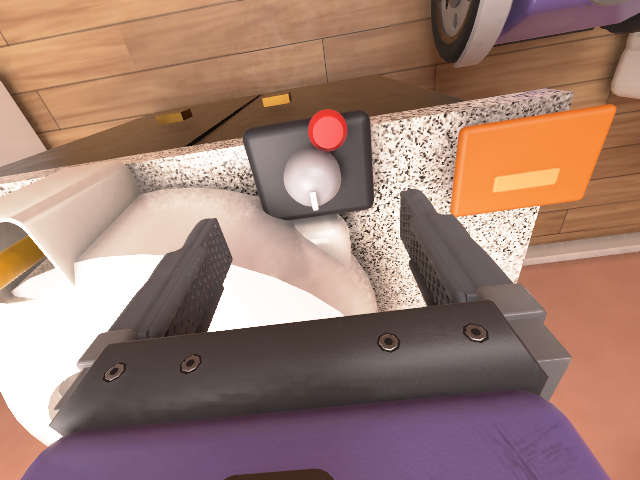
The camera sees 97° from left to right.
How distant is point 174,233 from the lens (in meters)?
0.245

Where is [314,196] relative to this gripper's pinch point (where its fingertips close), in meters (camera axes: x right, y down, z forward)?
(0.000, -0.031, 0.095)

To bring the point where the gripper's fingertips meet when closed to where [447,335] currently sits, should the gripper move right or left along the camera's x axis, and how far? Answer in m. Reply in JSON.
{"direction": "right", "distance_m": 0.031}

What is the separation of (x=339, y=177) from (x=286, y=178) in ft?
0.159

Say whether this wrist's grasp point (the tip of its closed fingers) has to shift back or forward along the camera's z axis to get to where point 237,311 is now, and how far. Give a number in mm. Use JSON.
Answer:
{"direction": "forward", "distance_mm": 75}

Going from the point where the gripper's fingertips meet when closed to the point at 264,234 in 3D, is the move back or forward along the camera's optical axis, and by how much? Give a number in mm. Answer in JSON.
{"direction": "forward", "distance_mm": 120}

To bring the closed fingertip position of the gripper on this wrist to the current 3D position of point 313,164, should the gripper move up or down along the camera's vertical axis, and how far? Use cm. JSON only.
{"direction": "up", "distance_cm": 5.8}

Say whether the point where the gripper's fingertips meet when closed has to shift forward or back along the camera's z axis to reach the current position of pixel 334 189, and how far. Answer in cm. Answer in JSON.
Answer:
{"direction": "forward", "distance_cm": 10.4}

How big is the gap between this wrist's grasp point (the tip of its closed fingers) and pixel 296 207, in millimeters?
145

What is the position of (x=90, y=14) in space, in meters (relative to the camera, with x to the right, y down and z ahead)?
(-0.706, -0.694, 0.874)

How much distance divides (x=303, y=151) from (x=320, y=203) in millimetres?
49

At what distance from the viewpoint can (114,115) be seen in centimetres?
103.0

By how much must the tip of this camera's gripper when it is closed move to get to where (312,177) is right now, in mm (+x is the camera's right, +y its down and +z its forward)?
(-2, -47, 92)

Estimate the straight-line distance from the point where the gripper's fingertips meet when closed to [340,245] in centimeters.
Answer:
15.8

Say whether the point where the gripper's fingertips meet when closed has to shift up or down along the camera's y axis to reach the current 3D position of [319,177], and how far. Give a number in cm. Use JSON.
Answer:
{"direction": "up", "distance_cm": 4.7}

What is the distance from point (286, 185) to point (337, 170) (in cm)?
4.9

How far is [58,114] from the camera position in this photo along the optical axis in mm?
1025

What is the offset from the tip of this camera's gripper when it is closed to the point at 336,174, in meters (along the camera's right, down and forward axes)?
(0.020, -0.052, 0.101)

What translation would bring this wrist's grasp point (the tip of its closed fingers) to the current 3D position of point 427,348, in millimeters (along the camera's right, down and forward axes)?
(27, 29, -96)

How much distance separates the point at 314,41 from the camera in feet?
3.019
